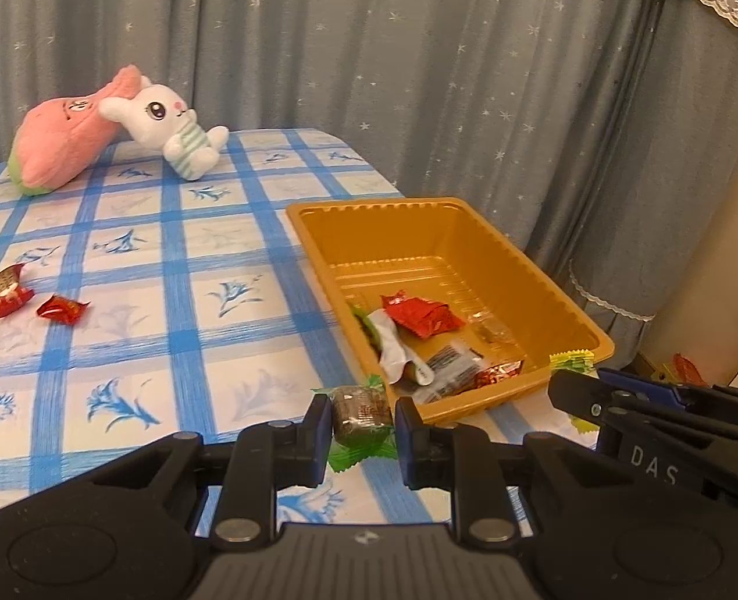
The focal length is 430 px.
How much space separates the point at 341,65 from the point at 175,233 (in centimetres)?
58.1

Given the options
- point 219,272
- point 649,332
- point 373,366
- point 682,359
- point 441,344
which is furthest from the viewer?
point 649,332

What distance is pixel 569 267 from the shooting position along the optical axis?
4.518 ft

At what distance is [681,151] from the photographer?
897 millimetres

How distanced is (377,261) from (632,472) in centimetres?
42.1

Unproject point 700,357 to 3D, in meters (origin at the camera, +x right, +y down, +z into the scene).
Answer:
(1.204, 0.206, 1.234)

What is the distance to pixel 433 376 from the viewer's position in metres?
0.320

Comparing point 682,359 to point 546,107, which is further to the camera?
point 682,359

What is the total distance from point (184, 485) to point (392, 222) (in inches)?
16.46

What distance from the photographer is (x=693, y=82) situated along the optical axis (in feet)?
2.584

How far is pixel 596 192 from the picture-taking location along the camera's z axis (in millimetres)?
1255

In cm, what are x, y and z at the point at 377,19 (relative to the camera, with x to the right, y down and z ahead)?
(1.9, -58.3, 77.3)

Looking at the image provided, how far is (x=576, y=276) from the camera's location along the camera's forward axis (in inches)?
51.56

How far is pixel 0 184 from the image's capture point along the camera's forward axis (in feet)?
1.666

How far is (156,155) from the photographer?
2.123 feet

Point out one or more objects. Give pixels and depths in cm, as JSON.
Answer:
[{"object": "white bunny plush", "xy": [168, 127], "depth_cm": 50.7}, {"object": "golden plastic tray", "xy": [499, 247], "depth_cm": 43.5}, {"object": "green wrapper", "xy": [361, 418], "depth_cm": 13.3}]

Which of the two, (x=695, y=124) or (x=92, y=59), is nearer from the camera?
(x=92, y=59)

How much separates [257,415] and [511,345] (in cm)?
24.4
